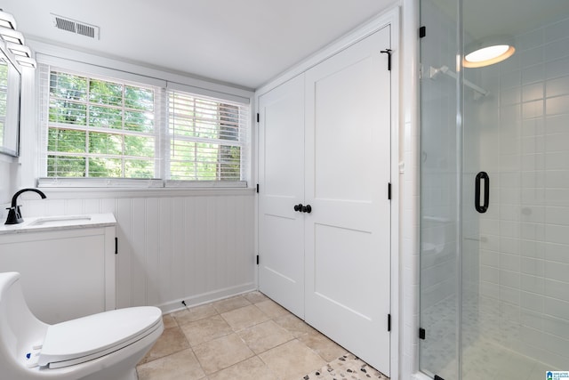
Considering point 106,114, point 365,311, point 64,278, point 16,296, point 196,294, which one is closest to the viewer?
point 16,296

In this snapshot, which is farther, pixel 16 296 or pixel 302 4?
pixel 302 4

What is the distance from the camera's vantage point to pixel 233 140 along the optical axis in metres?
2.93

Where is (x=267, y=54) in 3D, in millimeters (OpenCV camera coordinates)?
(-146, -1135, 2213)

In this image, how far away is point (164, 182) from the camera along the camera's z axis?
2.51 m

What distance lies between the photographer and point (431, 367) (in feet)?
5.00

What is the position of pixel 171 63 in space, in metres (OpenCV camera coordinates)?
(-1.02, -1.13, 2.37)

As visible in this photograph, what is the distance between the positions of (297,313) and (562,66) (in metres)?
2.42

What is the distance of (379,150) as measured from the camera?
1.70 m

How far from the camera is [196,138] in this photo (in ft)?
8.73

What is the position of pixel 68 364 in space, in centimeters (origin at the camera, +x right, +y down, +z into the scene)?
(-90, 72, 109)

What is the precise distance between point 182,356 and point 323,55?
2.46 m

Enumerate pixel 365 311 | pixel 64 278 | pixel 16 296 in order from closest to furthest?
pixel 16 296
pixel 64 278
pixel 365 311

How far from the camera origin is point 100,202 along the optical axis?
2.16 metres

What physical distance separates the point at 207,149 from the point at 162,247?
3.48 ft

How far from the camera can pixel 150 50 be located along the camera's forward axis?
213cm

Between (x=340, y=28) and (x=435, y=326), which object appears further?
(x=340, y=28)

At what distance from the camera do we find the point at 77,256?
1555 mm

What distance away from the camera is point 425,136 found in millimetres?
1550

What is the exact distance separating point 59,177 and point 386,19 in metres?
2.61

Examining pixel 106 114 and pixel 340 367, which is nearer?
pixel 340 367

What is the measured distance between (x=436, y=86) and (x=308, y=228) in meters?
1.37

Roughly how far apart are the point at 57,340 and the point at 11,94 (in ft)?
5.17
